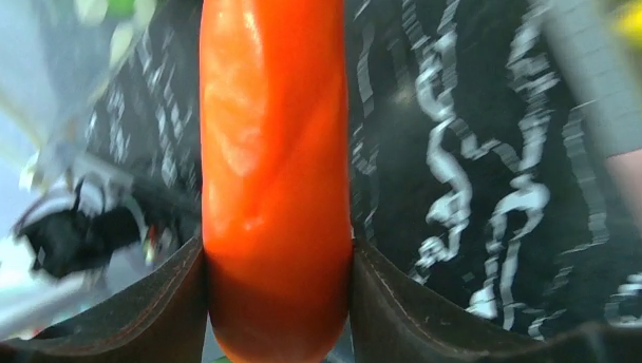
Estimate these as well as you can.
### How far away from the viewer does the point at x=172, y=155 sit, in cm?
50.6 centimeters

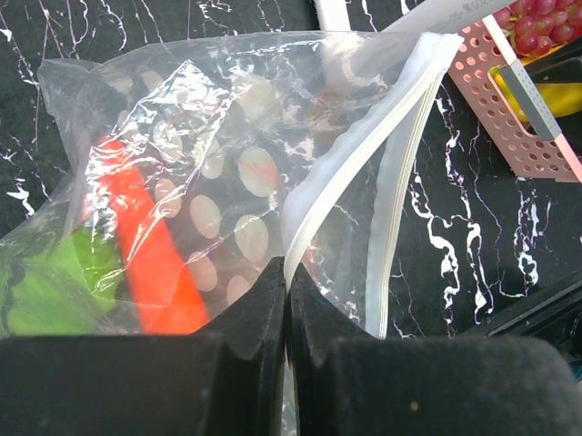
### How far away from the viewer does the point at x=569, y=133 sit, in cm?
37.2 centimeters

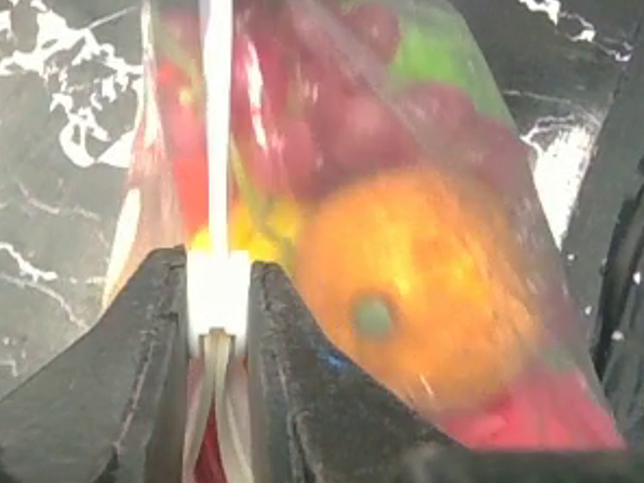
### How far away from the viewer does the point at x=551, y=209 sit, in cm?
41.2 centimeters

